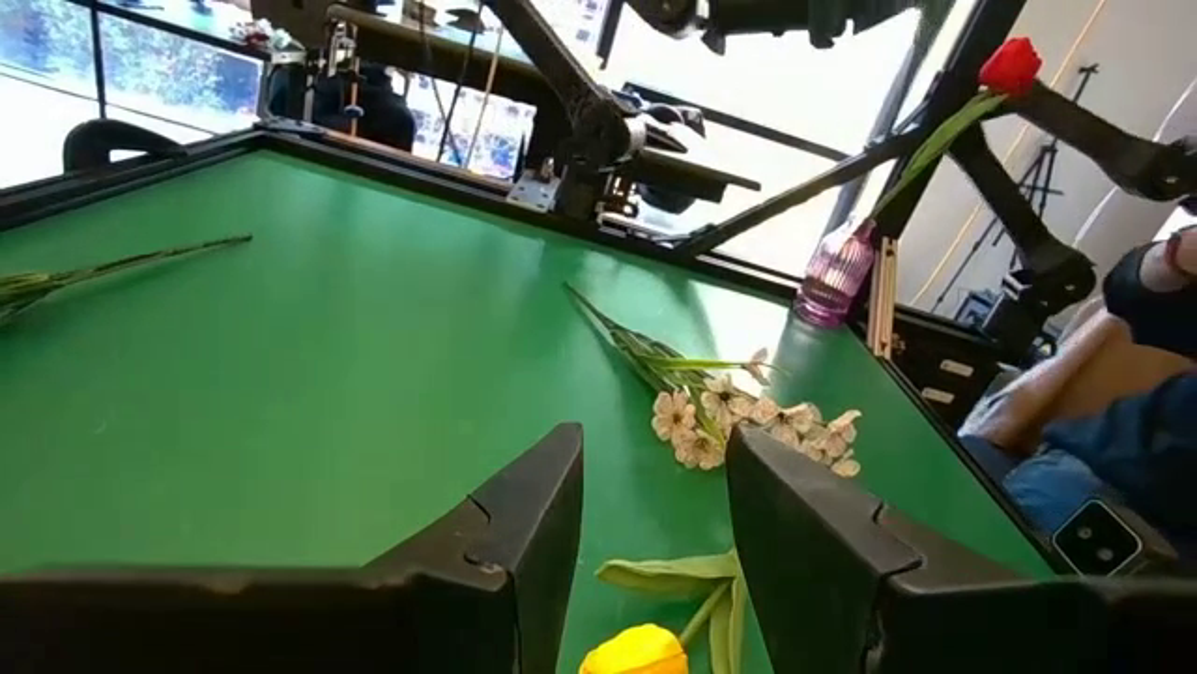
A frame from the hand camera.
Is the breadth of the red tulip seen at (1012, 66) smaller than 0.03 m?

no

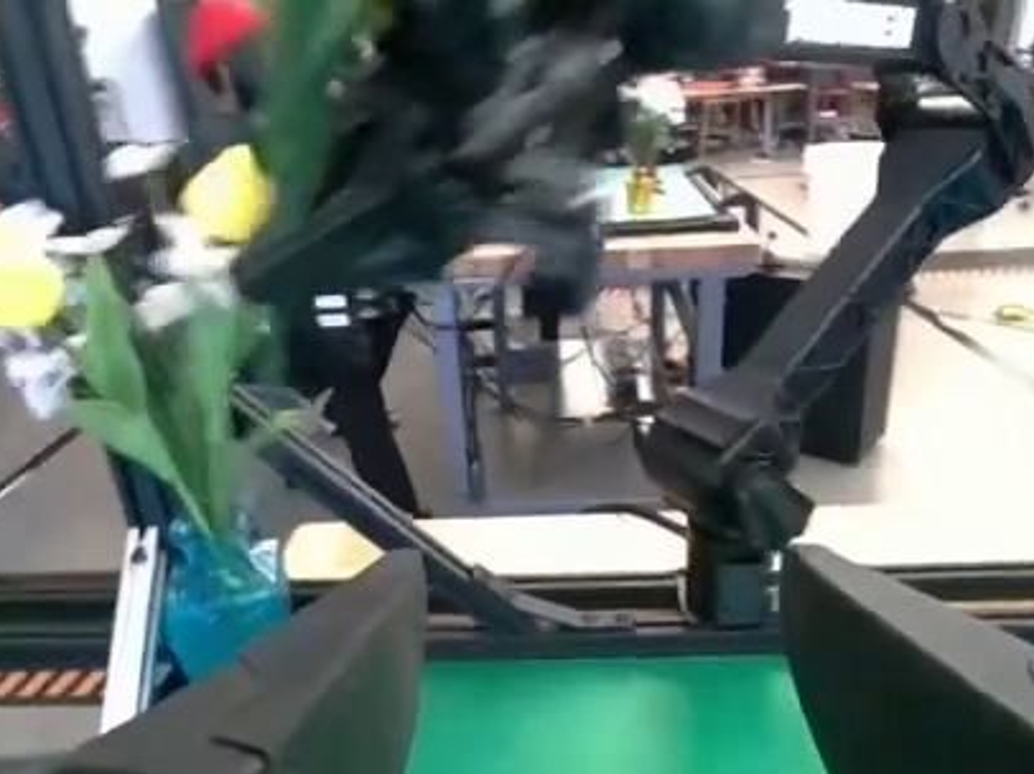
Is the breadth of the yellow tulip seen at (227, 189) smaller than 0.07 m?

yes

